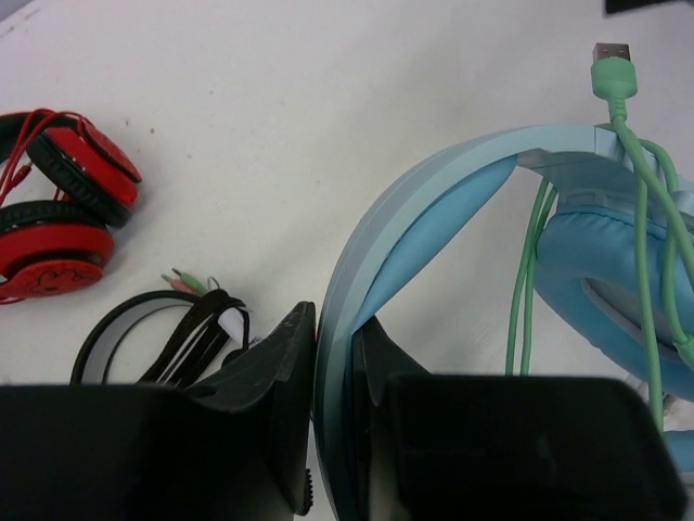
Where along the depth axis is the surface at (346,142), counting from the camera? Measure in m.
about 0.421 m
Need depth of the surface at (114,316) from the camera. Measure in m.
about 0.341 m
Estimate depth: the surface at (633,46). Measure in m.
about 0.463 m
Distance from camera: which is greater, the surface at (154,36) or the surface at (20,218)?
the surface at (154,36)
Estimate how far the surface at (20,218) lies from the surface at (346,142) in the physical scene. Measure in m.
about 0.277 m
